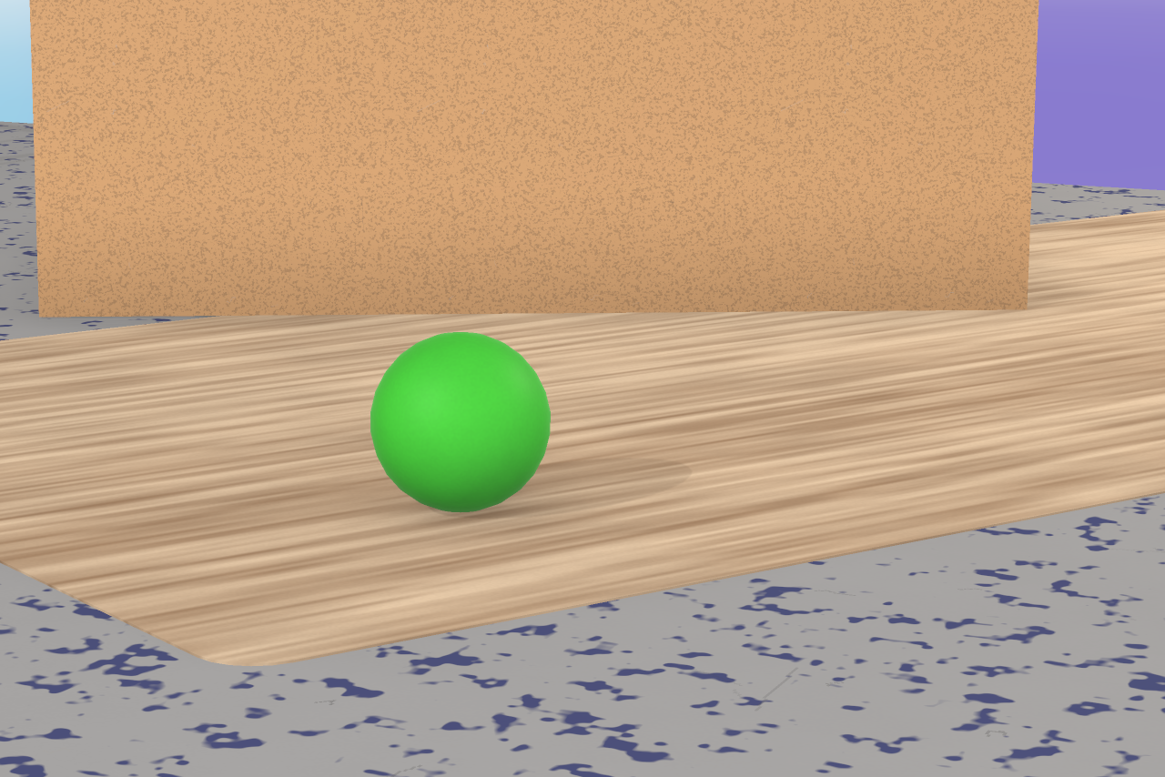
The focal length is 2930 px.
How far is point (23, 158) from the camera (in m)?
1.254
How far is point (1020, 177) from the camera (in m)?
0.893
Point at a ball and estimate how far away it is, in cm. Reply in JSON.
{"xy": [460, 421], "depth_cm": 62.2}
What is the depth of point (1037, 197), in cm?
115.6
